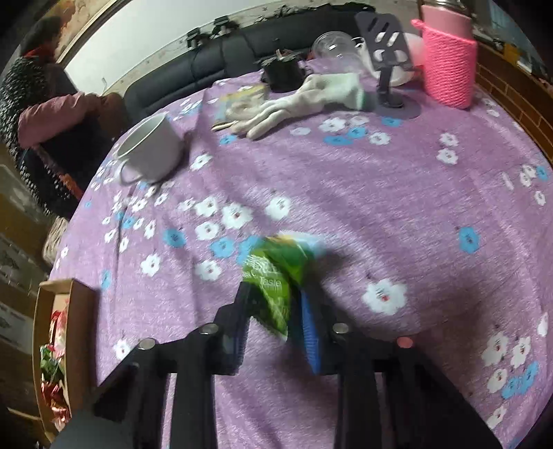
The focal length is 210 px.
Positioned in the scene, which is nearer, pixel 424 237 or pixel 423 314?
pixel 423 314

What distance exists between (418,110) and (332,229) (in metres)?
0.204

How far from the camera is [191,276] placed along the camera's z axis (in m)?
0.153

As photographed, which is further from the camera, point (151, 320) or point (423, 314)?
point (151, 320)

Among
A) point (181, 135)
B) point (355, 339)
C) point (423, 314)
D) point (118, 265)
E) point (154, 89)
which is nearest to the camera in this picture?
point (355, 339)

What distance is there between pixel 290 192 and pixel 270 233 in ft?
0.129

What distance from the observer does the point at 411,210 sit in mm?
132

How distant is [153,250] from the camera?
0.585 feet

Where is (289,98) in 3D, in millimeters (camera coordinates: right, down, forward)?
(15, -148, 201)

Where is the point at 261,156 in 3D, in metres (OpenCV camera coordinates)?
(-0.014, -0.075, 0.201)

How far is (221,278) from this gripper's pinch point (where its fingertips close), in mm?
44

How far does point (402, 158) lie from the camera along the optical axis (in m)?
0.156

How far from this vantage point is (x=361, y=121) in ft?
0.629

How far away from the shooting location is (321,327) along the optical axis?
0.081m

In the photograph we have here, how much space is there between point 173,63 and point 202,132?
4.074 ft

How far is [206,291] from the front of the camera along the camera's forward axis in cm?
14.4

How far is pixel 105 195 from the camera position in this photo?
11.41 inches

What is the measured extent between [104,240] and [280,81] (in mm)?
343

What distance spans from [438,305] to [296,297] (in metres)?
0.091

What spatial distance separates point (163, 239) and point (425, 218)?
221mm

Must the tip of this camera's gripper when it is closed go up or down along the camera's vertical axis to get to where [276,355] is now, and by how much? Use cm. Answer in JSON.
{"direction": "down", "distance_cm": 3.7}

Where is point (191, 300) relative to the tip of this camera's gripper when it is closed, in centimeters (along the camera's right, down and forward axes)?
(-6.3, 1.4, 1.4)

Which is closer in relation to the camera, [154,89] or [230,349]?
[230,349]

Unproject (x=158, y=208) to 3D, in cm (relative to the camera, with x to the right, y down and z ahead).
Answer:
(-12.8, -2.6, 20.7)

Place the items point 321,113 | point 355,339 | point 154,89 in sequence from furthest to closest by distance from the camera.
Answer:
point 154,89
point 321,113
point 355,339

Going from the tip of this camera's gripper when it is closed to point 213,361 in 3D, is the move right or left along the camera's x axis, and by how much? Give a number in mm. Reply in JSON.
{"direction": "left", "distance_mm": 25}

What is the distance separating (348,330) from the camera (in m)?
0.076
